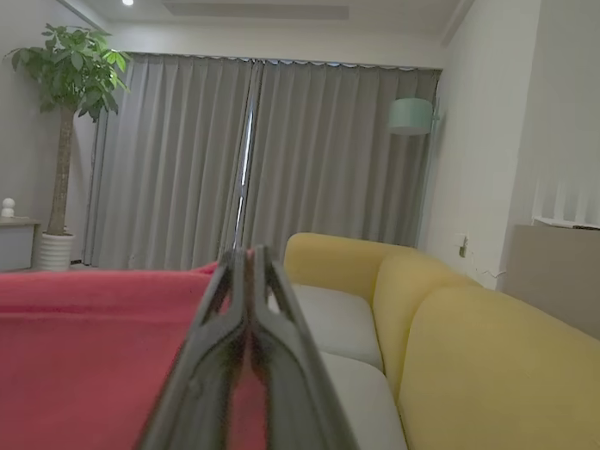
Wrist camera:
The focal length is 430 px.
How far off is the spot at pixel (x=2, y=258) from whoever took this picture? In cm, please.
245.0 cm
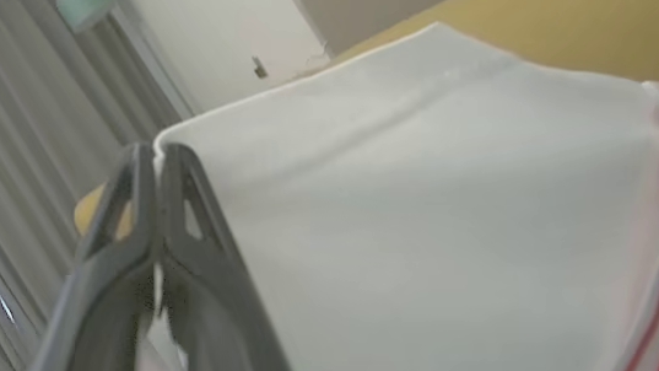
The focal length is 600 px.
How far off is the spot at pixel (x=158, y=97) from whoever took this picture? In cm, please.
362.4 cm
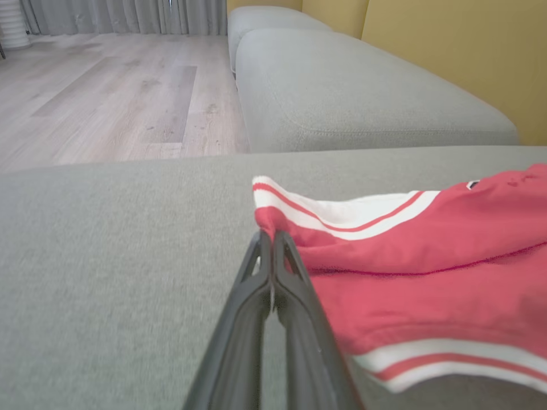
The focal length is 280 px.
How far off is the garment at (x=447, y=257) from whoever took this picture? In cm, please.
15.5 cm
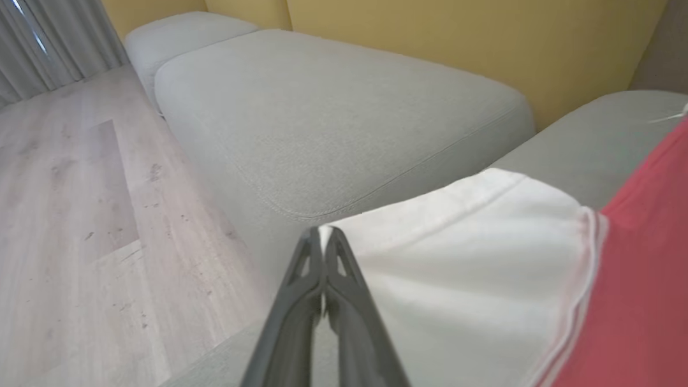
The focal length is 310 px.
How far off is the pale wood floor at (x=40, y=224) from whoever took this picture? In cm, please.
102.0 cm
